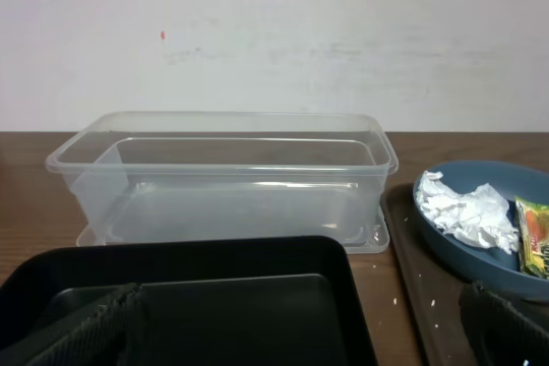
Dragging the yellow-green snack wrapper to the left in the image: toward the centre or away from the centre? Toward the centre.
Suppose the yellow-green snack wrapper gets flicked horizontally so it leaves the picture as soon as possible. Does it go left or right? Right.
